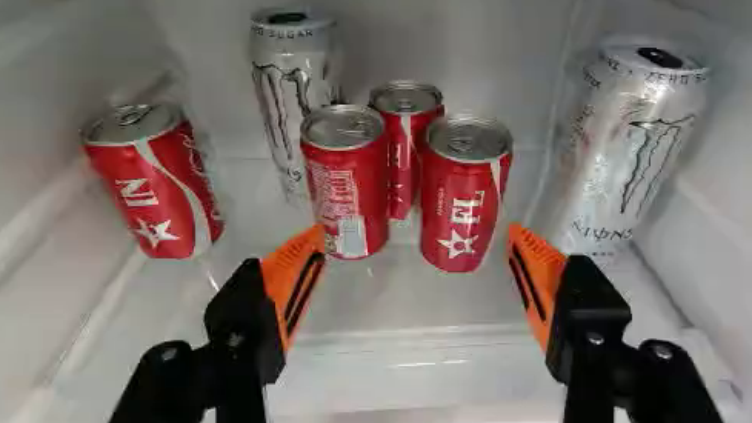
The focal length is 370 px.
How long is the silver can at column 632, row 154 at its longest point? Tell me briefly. The physical length of the silver can at column 632, row 154 comes to roughly 13.6 centimeters.
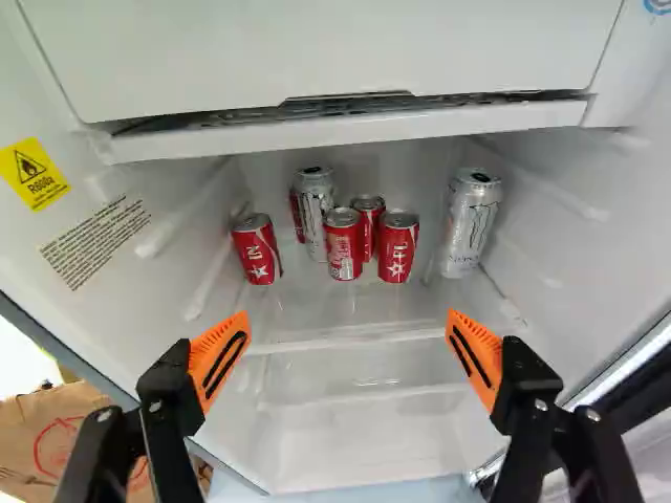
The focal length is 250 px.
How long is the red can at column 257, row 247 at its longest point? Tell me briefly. The physical length of the red can at column 257, row 247 comes to roughly 10.8 centimeters.
